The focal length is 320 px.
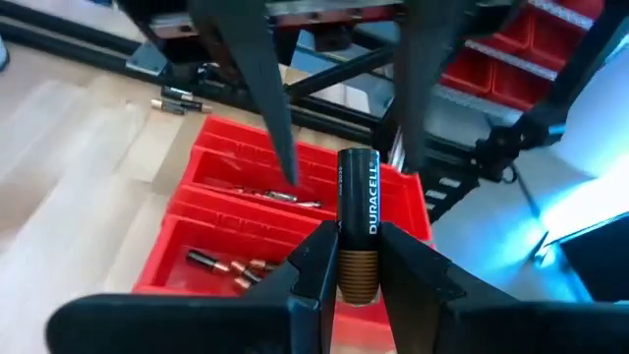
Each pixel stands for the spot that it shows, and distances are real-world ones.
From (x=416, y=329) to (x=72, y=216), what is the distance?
404 millimetres

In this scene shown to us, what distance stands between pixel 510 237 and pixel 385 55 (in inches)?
70.07

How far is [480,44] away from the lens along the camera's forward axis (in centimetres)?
201.3

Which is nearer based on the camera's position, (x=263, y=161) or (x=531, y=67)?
(x=263, y=161)

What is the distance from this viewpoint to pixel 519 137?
1.863ft

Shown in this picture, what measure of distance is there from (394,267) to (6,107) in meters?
0.538

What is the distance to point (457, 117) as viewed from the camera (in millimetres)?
2385

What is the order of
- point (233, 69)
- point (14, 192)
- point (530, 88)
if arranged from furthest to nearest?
point (530, 88) > point (14, 192) > point (233, 69)

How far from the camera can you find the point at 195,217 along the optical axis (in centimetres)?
33.2

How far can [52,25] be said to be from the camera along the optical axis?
49.9cm

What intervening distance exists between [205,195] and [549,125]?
1.837 ft

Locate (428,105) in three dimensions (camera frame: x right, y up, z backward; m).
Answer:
(0.046, 0.031, -0.131)

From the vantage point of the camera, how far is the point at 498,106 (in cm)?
227.0

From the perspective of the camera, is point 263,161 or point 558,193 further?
point 558,193

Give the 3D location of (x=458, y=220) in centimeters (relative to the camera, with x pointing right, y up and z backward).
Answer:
(78.6, -22.5, -176.6)

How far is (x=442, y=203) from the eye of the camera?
0.687m

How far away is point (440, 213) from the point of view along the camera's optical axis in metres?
0.715
